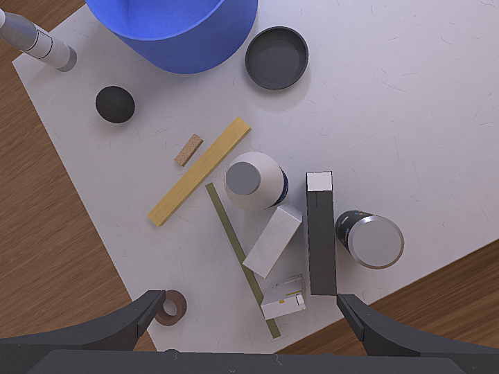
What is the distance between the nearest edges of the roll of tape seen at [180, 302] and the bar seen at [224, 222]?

0.11 meters

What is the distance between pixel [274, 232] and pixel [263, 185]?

0.05 meters

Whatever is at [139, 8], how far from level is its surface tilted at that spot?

0 degrees

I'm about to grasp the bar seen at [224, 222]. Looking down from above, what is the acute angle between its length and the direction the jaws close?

64 degrees

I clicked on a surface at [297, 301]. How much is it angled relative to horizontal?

0 degrees

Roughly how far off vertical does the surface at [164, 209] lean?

90 degrees

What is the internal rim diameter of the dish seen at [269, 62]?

0.09 meters

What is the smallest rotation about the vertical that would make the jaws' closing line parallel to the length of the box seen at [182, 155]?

52 degrees

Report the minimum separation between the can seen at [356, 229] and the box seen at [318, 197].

0.01 meters

